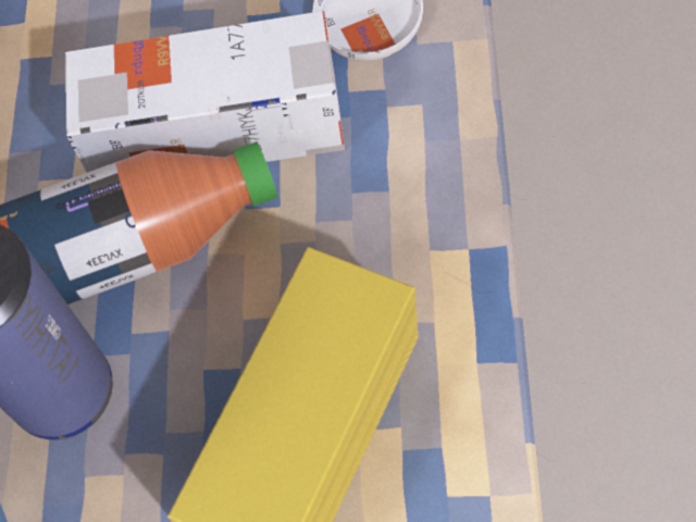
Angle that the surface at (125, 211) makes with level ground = 23°
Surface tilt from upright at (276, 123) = 0°
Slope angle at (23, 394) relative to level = 90°
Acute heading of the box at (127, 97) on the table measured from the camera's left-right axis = 7°
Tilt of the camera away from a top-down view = 26°
